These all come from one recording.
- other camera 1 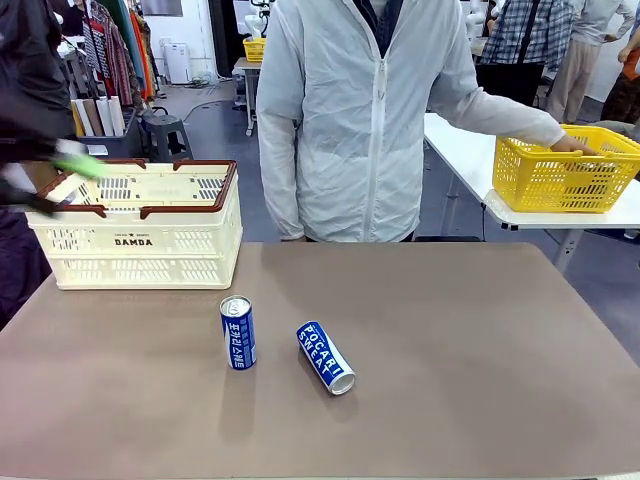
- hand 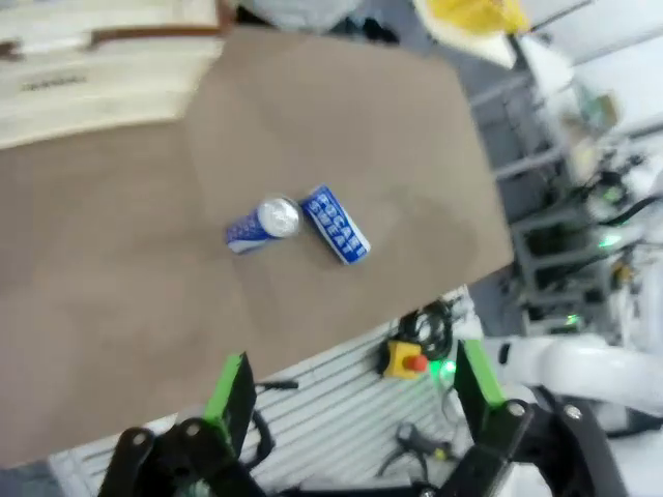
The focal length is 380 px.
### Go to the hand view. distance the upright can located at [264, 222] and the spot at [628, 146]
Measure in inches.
roughly 138.1 inches

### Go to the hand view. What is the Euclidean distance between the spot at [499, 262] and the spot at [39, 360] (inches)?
roughly 38.4 inches

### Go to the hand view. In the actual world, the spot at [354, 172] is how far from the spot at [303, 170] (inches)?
roughly 4.3 inches

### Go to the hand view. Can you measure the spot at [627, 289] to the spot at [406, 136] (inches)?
roughly 94.9 inches

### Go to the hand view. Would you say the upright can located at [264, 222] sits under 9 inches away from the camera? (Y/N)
N

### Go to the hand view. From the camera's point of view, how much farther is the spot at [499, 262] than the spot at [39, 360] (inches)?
roughly 21.6 inches

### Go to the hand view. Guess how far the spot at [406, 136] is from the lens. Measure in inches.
roughly 30.8 inches

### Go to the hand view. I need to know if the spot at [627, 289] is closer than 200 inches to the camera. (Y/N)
Y

